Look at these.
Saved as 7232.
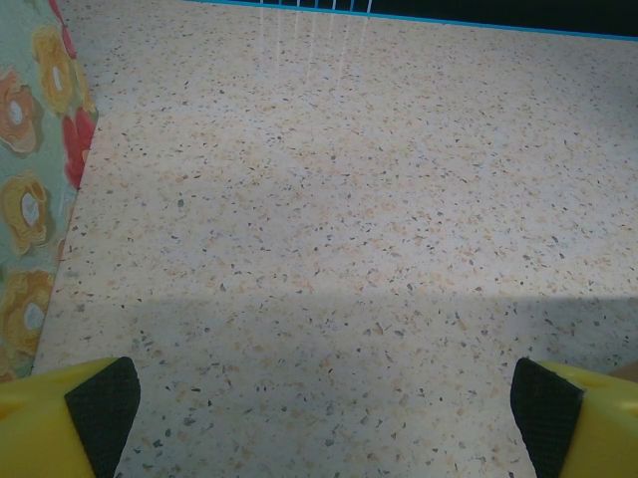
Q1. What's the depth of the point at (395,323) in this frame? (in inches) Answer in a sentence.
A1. It's 7 in away.

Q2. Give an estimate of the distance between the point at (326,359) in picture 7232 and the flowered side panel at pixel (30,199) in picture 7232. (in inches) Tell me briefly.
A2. Best guess: 5 in.

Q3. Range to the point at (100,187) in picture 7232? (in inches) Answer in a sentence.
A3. I'd say 8 in.

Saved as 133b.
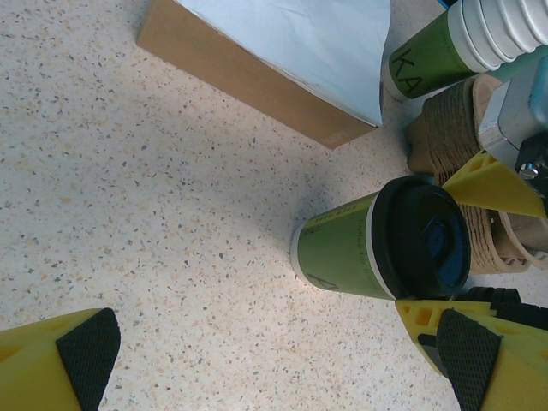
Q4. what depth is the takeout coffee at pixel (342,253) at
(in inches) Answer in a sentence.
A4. The takeout coffee at pixel (342,253) sits about 9 in away.

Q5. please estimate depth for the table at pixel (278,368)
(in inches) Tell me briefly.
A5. Maybe 10 in.

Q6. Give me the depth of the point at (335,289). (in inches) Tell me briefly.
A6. About 10 in from the camera.

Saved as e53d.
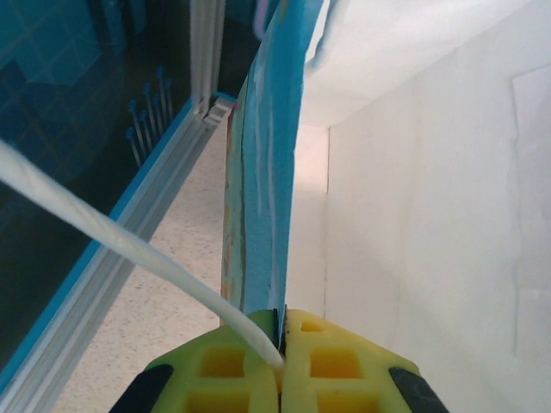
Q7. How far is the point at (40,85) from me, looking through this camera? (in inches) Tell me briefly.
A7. Close to 11 in.

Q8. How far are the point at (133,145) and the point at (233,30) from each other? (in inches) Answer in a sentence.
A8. It comes to 10 in.

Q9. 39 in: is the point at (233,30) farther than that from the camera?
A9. no

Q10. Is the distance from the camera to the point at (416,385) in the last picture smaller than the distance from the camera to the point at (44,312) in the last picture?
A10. yes

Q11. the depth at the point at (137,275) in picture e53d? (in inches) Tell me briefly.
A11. About 19 in from the camera.

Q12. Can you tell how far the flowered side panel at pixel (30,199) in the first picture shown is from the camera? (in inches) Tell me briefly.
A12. Around 6 in.

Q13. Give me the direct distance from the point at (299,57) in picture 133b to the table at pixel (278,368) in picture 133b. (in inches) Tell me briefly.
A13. Roughly 10 in.

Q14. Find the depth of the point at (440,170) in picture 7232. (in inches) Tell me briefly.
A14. About 10 in from the camera.

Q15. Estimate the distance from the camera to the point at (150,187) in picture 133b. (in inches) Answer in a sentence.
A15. The depth is 9 in.

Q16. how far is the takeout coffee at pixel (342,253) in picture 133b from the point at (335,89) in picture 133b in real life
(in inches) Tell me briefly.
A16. About 5 in apart.

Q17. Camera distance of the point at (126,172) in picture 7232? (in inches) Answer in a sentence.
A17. I'd estimate 8 in.

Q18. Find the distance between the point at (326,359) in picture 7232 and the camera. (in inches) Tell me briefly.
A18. About 6 in.

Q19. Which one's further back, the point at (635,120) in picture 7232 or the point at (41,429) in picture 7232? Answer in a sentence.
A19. The point at (635,120) in picture 7232 is further.

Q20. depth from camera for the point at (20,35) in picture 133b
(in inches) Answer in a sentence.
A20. The depth is 8 in.

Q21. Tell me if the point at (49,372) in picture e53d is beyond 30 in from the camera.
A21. no

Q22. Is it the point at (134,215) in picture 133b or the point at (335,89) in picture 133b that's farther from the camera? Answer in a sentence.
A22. It's the point at (335,89) in picture 133b.

